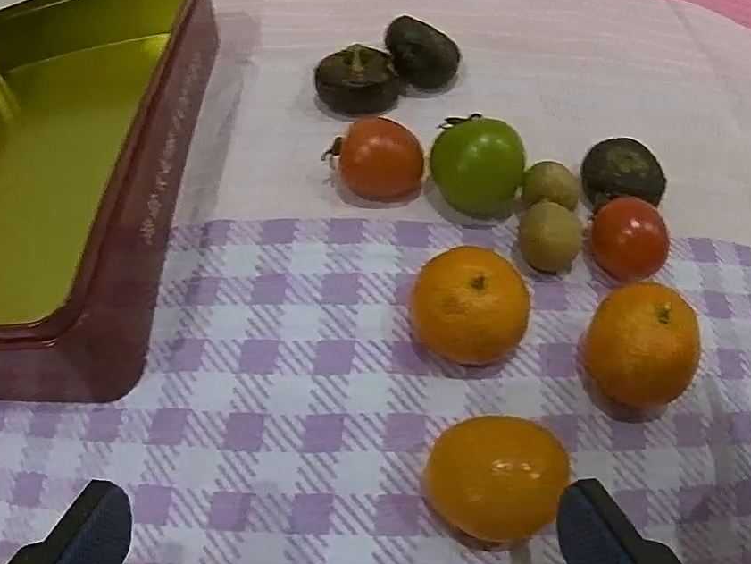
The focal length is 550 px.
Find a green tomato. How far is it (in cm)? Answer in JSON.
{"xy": [475, 160], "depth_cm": 19.0}
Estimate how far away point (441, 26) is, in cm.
28.3
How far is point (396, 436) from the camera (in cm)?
16.9
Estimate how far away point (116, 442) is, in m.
0.173
